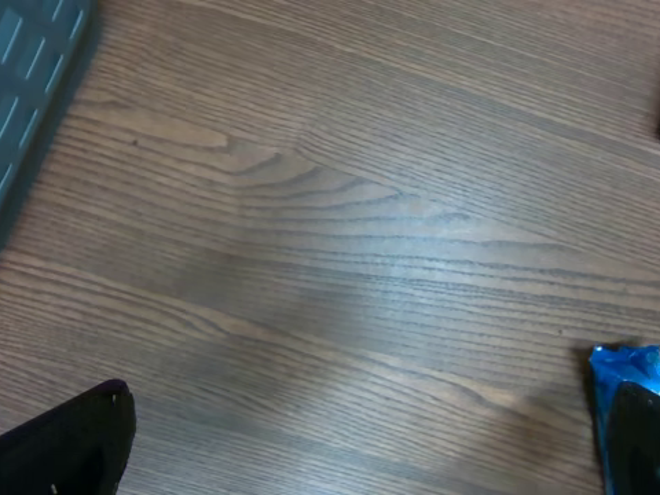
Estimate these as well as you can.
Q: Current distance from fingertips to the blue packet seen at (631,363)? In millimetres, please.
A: 318 mm.
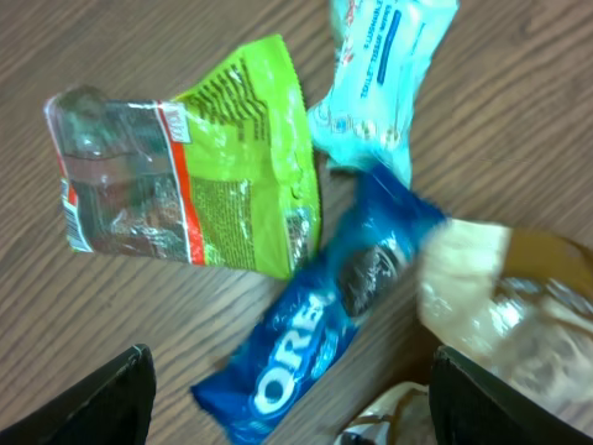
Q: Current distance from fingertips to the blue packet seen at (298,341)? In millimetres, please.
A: 139 mm.
